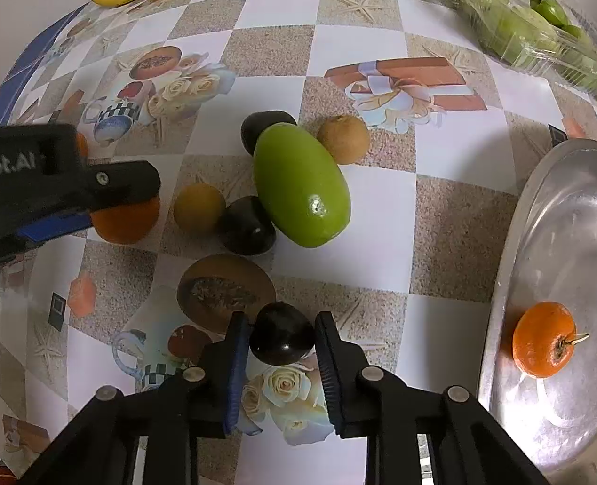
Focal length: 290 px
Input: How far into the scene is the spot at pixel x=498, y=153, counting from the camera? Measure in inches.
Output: About 5.4 inches
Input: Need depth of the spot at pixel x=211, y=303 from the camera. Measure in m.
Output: About 0.140 metres
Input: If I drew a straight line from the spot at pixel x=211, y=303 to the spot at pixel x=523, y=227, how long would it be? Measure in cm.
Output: About 15.2 centimetres
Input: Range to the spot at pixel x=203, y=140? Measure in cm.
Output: About 16.2 centimetres
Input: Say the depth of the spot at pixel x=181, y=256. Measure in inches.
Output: About 5.8 inches
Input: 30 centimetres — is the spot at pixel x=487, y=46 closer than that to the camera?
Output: Yep
